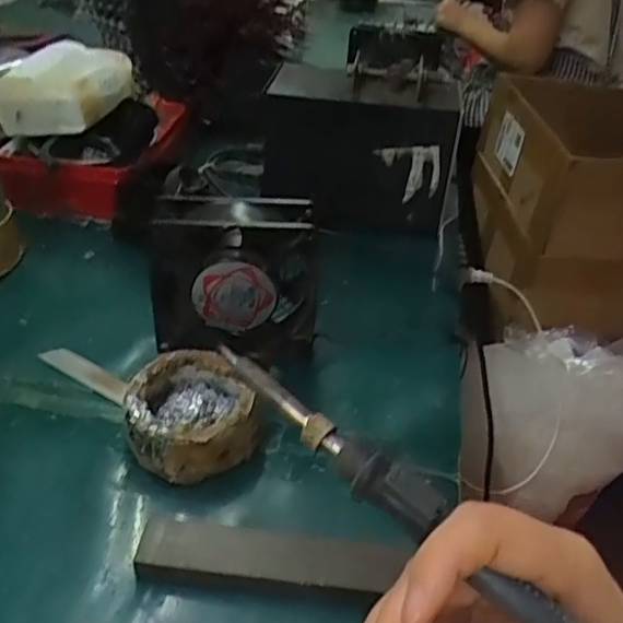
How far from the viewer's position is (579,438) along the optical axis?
2.437 feet

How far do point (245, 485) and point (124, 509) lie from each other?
0.244ft

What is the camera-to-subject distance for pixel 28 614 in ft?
1.110

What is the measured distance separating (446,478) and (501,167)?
726 millimetres

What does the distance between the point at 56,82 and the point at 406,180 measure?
1.148 feet

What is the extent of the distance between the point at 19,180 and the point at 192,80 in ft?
0.862

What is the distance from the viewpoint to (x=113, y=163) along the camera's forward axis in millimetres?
631

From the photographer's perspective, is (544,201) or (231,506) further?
(544,201)

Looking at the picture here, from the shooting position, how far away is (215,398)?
46.3cm

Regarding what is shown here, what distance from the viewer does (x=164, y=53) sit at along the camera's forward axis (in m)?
0.816

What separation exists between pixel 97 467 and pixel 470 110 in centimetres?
114.6

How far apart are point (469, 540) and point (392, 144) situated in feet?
1.541

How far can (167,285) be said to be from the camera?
47.8 cm

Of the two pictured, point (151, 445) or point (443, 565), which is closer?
point (443, 565)

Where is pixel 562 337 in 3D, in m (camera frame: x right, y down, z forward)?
(0.333, 0.034, 0.861)

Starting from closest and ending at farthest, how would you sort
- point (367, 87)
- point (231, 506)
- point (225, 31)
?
point (231, 506) → point (367, 87) → point (225, 31)

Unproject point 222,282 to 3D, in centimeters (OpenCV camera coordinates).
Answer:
(-6.3, -2.1, 46.3)

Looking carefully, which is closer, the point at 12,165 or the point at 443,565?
the point at 443,565

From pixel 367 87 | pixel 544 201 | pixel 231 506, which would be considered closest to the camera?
pixel 231 506

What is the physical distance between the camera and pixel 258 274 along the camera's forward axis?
0.458m

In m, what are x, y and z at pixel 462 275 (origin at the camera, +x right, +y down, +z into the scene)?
(0.178, -0.042, 0.763)

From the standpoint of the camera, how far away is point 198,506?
39.7 cm

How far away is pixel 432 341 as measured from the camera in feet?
1.780
